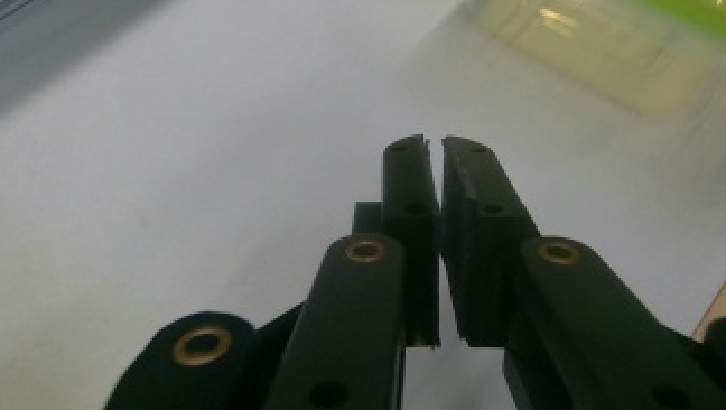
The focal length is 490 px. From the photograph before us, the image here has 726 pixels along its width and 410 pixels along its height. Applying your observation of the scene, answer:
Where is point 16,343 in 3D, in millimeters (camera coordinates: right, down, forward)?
(-94, 38, 140)

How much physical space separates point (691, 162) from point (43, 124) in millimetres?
213

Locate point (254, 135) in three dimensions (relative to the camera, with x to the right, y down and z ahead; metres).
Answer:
(-0.035, -0.023, 0.162)

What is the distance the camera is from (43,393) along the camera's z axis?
13.4 cm

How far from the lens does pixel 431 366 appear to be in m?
0.127

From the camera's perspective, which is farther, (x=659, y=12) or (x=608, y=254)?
(x=659, y=12)

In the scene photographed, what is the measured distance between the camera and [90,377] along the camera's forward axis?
5.29 inches

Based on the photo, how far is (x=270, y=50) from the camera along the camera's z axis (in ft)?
0.582

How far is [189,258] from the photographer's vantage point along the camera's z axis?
146 mm

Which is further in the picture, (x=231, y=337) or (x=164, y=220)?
(x=164, y=220)

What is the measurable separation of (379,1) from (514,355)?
14.7 cm

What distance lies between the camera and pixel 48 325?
142mm

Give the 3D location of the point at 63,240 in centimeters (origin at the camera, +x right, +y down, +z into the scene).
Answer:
(-8.9, 1.1, 15.3)

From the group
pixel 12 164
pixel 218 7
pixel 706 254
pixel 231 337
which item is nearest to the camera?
pixel 231 337

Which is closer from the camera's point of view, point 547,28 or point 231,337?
point 231,337

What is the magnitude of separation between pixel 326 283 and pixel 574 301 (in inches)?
1.37

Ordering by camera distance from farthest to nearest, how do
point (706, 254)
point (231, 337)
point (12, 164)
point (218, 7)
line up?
point (218, 7) → point (12, 164) → point (706, 254) → point (231, 337)

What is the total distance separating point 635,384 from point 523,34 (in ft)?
0.484

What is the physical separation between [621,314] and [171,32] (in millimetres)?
180

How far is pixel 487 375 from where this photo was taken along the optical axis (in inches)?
4.90

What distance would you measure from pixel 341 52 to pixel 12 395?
139mm

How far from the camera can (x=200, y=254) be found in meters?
0.146

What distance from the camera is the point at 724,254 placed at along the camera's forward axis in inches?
5.15
